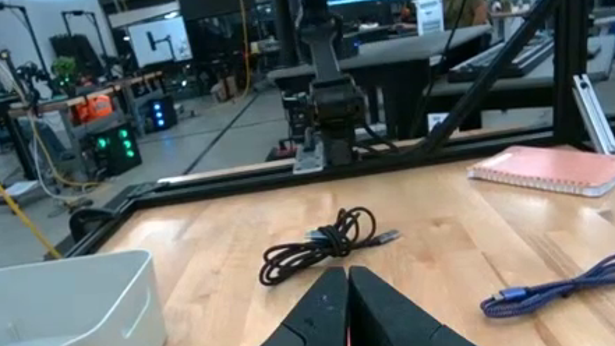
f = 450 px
Robot self-check: advance 0.1 m in gripper direction; still short of the white bin at 52,317?
Yep.
how far is the white bin at 52,317 off the gripper line vertically in the hand cam
0.186 m down.
What's the sideways correction so the jaws line up with the white bin at 52,317?
Just about 0.253 m to the left.
